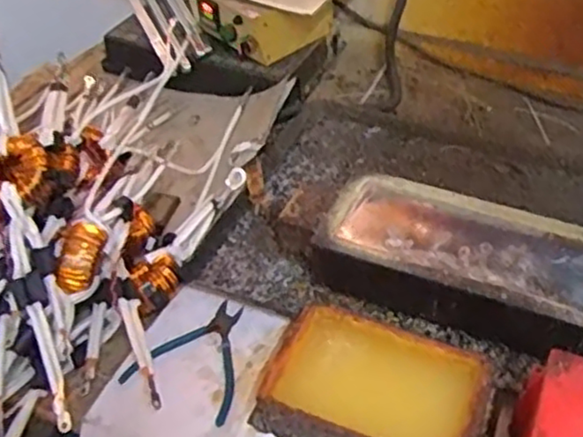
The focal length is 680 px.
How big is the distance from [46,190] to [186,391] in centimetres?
26.1

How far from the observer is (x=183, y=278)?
2.656ft

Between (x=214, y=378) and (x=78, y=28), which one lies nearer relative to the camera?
(x=214, y=378)

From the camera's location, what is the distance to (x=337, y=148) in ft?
3.315

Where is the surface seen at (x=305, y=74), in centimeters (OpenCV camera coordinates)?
(2.4, -23.7, 112.4)

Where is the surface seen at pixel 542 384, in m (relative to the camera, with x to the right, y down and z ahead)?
(0.218, 0.144, 0.577)

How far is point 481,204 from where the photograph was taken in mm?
784

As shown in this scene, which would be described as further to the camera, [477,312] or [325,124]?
[325,124]

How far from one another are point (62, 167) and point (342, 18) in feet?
2.239

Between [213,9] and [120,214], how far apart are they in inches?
17.16

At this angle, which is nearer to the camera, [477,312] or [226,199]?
[477,312]

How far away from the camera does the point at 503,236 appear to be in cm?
75.1

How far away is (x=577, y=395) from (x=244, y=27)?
750 mm

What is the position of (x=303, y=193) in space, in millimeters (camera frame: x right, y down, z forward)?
(15, -30, 828)

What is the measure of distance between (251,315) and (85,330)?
18.4 centimetres

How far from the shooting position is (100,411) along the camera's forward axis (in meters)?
0.711

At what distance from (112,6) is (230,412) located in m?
1.099

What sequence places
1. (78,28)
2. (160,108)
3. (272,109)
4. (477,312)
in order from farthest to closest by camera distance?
1. (78,28)
2. (160,108)
3. (272,109)
4. (477,312)

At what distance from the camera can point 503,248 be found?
741 mm

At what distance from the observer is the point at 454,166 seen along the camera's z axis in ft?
3.212

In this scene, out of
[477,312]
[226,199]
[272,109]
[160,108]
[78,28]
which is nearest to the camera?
[477,312]

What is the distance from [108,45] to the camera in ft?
3.907

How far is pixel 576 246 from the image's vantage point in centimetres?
73.2
